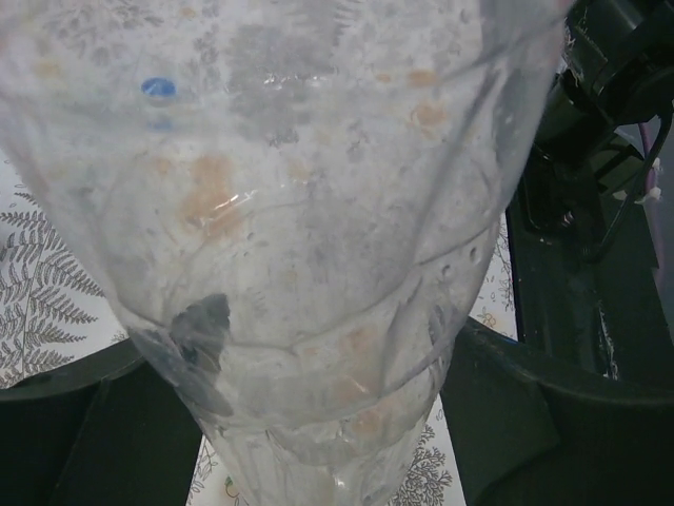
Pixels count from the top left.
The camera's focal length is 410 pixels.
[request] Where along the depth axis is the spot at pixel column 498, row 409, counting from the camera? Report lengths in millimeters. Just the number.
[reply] 84
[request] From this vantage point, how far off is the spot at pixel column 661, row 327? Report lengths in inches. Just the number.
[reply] 12.3
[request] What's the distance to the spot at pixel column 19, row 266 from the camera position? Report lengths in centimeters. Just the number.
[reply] 26.6
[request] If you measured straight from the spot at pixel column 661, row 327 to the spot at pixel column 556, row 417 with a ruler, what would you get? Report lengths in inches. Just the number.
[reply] 13.2
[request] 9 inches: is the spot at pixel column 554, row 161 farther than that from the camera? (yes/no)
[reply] Yes
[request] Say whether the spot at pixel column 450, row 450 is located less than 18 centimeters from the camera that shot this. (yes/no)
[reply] No
